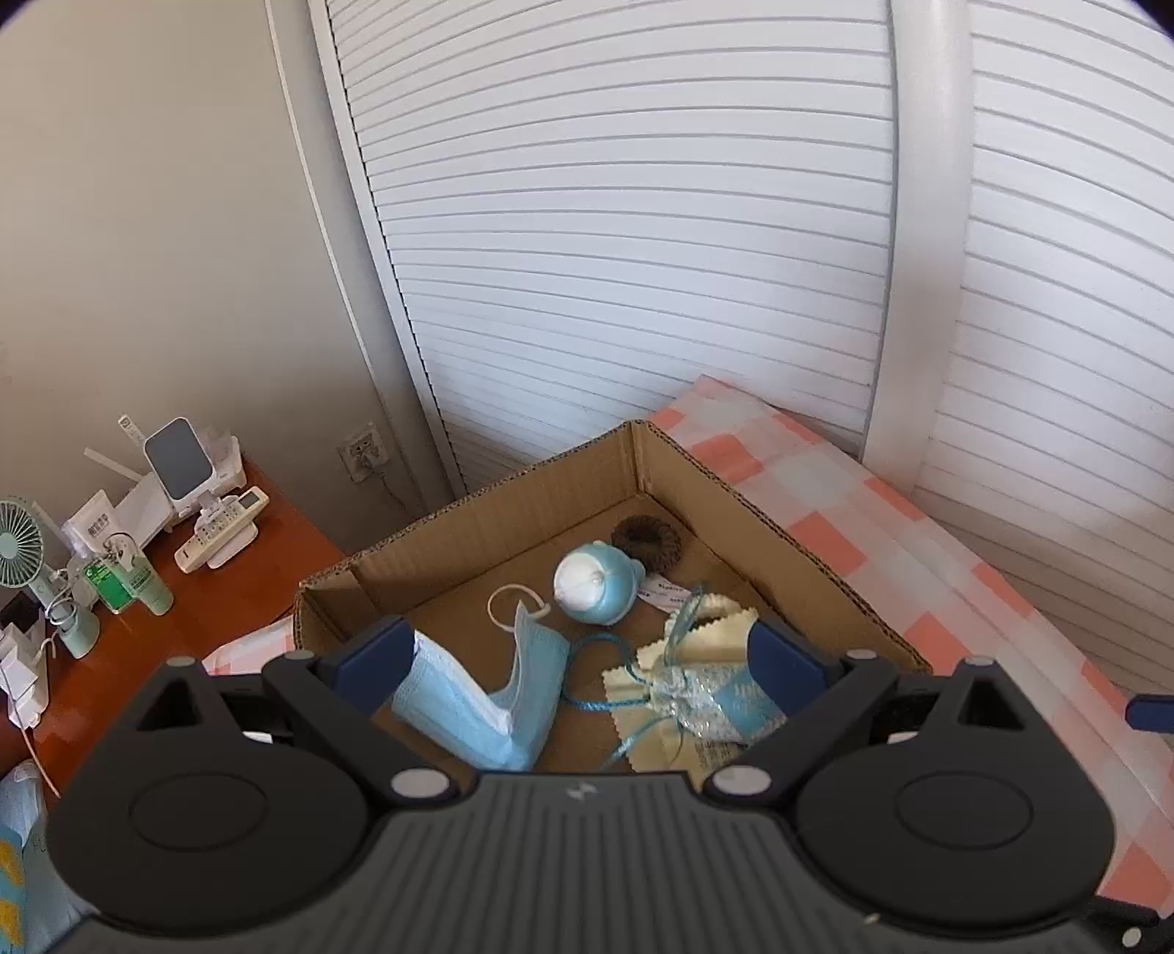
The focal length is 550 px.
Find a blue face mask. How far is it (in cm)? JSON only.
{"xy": [478, 698], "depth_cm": 22.3}
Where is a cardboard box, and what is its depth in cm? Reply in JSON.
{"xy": [742, 507], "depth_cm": 28.7}
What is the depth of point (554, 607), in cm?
33.0
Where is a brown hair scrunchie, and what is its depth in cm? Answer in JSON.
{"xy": [646, 542], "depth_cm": 33.6}
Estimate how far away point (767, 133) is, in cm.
32.6
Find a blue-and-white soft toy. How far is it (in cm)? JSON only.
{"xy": [596, 584], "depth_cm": 28.3}
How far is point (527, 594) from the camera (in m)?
0.341
